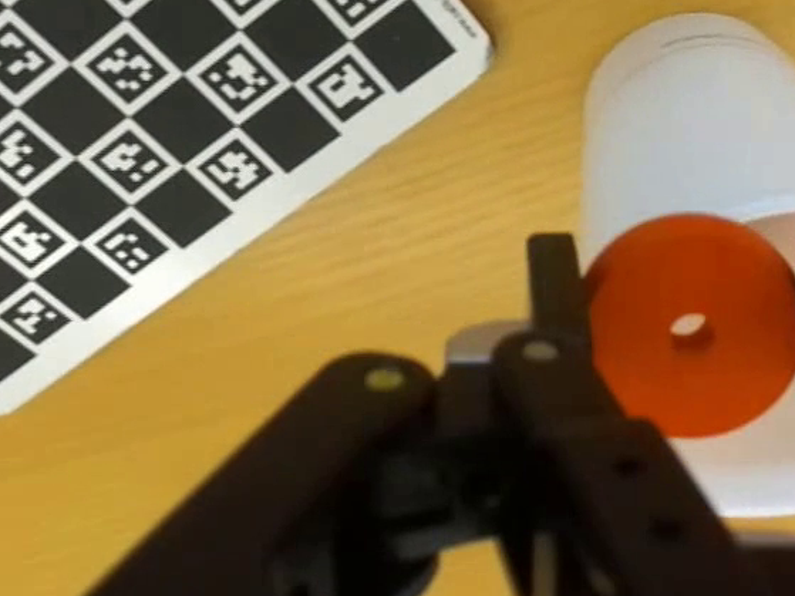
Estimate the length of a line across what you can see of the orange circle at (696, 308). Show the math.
Actual span ≈ 3.8 cm
Opposite edges: (690, 213), (706, 437)
Span in pixels = √((706 − 690)² + (437 − 213)²) = 225 px
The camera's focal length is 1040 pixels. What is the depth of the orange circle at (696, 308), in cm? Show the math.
Distance = focal length × actual span ÷ span in pixels = 1040 × 3.8 ÷ 225 = 17.6 cm
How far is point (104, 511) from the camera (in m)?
0.382
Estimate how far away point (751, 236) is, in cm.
16.3
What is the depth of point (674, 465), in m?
0.097
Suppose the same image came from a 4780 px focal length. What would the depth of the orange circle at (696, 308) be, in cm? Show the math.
Distance = focal length × actual span ÷ span in pixels = 4780 × 3.8 ÷ 225 = 80.7 cm
